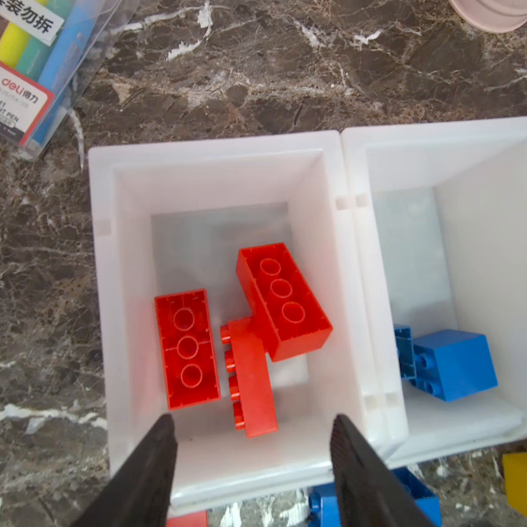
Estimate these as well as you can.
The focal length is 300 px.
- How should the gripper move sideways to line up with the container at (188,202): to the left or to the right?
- left
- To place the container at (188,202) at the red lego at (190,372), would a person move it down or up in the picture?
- down
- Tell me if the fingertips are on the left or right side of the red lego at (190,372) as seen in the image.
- right
